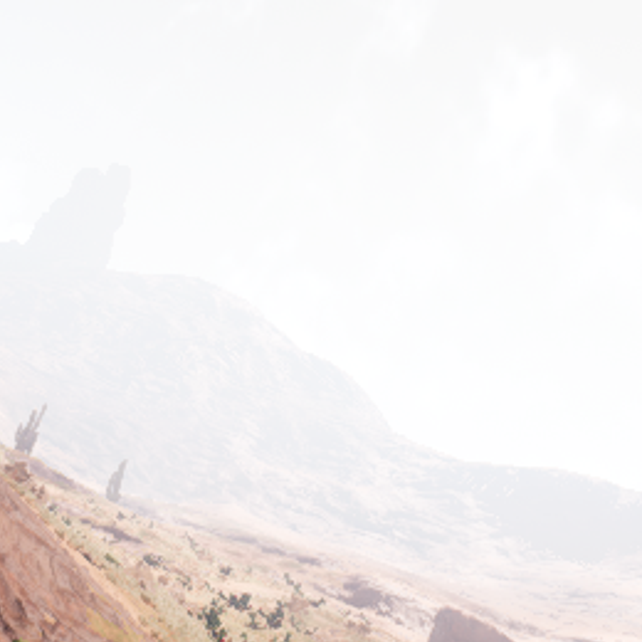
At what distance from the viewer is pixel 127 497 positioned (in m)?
74.9

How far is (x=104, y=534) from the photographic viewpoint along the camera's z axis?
3937 cm

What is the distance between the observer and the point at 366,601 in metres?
55.4

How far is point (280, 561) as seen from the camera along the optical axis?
60.5m

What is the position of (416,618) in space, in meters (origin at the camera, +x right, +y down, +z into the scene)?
(5.32, 17.77, 55.66)

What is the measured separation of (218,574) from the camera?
3816cm

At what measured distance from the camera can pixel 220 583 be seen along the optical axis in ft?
120

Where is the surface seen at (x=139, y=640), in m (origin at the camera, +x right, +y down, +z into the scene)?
(-2.26, 3.66, 10.14)

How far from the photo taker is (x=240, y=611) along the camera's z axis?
1142 inches

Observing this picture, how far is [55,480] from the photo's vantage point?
52255 mm

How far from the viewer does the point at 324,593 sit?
55088 mm

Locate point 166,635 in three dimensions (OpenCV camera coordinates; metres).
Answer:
(-2.09, 3.88, 10.98)
